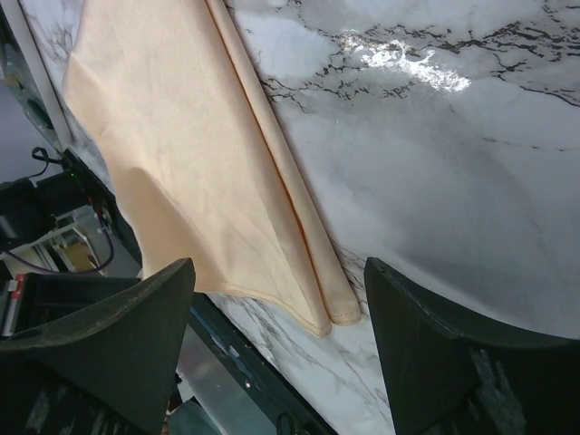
viewer distance to point (243, 359)	41.3 cm.
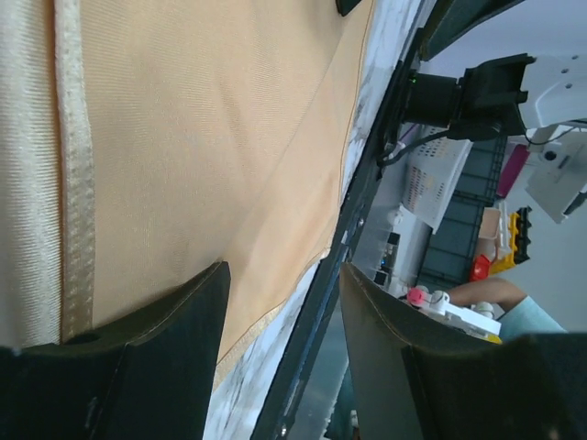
viewer distance to point (130, 94)	8.5 cm.
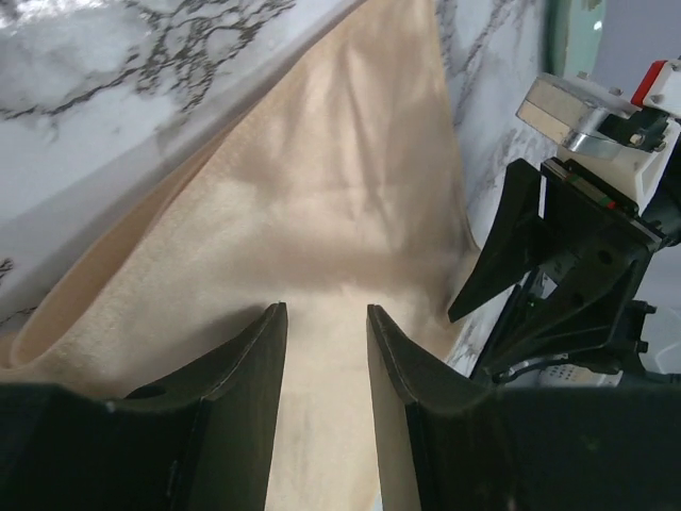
viewer distance to point (317, 31)	16.1 cm.
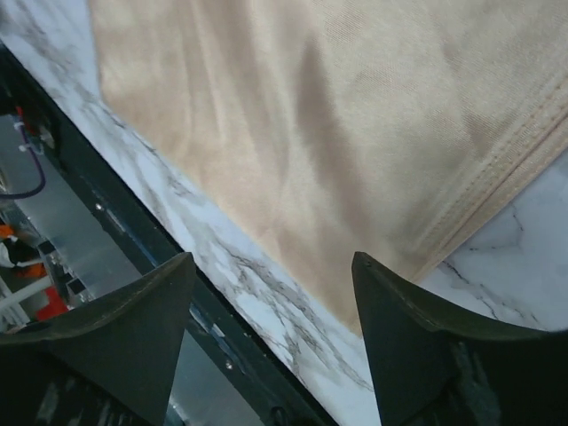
viewer distance to point (203, 239)	28.7 cm.
